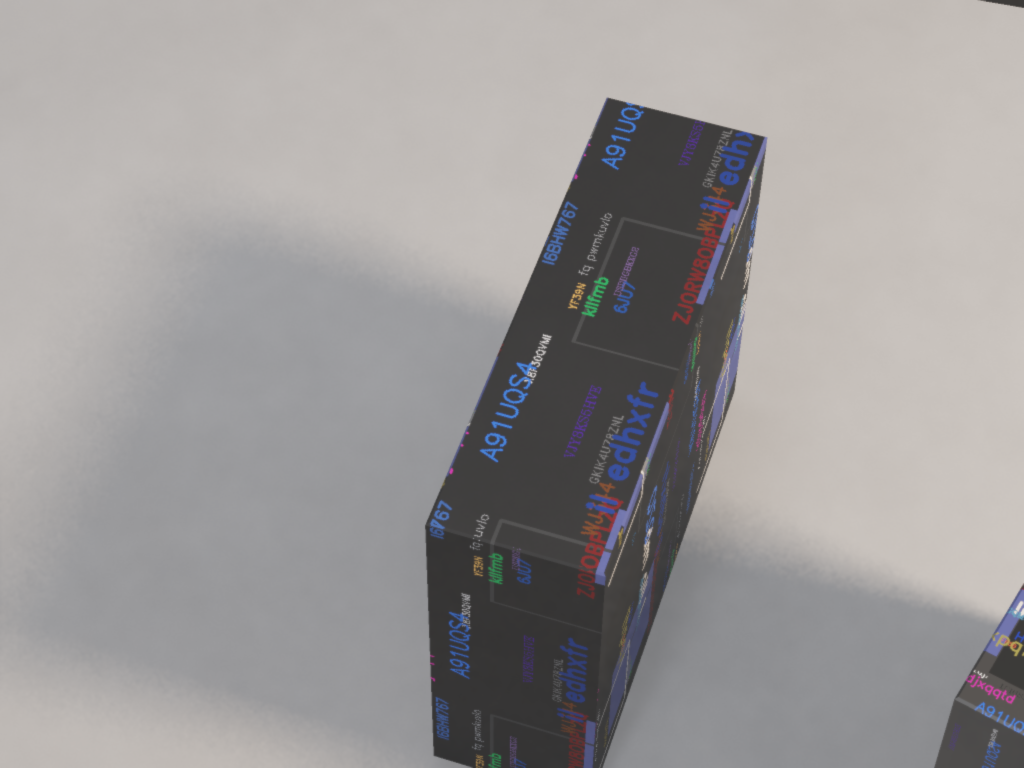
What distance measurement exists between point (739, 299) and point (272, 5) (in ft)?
1.030

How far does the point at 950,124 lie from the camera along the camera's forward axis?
112.6cm

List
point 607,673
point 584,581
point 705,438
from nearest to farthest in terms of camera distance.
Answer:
1. point 584,581
2. point 607,673
3. point 705,438

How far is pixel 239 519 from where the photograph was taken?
3.279ft

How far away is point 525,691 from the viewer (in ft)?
2.878

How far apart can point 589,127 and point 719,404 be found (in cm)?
18.3

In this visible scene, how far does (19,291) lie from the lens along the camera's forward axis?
3.498ft

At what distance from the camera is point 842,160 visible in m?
1.113

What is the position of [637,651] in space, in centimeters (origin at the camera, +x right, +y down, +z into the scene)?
(4.6, 9.9, 94.5)

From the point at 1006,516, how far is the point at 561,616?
0.249m

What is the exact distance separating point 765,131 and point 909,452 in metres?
0.178

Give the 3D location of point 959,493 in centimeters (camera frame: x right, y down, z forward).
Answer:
(17.6, 4.3, 100.9)

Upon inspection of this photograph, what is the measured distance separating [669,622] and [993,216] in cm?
25.0

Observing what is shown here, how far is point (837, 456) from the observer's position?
1.019 metres

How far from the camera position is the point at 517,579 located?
0.822 metres

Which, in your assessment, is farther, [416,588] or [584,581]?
[416,588]

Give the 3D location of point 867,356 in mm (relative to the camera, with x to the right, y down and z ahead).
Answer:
(146, -11, 1049)

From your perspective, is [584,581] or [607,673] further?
[607,673]

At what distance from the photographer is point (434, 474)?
1.013 meters

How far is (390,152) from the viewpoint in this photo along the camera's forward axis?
1.114m

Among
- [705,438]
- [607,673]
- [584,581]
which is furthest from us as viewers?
[705,438]

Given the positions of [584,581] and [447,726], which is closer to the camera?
[584,581]

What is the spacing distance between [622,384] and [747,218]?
4.17 inches
